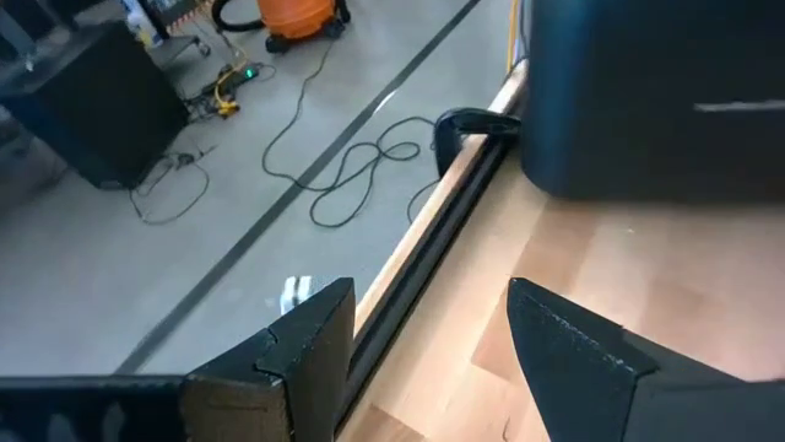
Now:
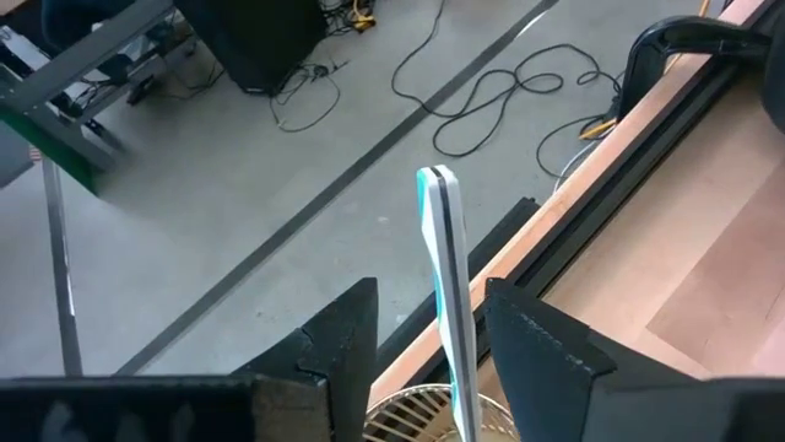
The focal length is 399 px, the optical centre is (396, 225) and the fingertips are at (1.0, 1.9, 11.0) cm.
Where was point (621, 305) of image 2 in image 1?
[450, 345]
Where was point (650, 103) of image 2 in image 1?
[451, 175]
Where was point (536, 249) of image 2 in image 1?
[379, 305]
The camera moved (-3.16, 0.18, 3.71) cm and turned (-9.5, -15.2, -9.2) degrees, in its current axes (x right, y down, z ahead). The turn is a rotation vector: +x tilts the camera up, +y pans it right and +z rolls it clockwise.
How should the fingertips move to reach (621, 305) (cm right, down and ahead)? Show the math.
Match in image 1: (450, 345)
Lens distortion: small
Without the rotation = (450, 345) rotated by (9.5, 15.2, 9.2) degrees = (544, 297)
Shift in x = 544 - 621 = -77 px
Pixels from centre = 544 - 396 = 148 px
Depth = (focal length · move right - pixels from centre · move ahead) / shift = (399 · (-3.16) - 148 · 3.71) / (-77) = (-1260.84 - 549.08) / (-77) = -1809.92 / (-77) = 23.5 cm
Right of the camera ≈ 13.4 cm
Down from the camera ≈ 4.8 cm
From the fingertips = (right, down, depth) - fingertips = (13.4, 4.8, 23.5) - (1.0, 1.9, 11.0) = (12.4, 2.9, 12.5) cm
If I closed now, would that point be between the fingertips? no
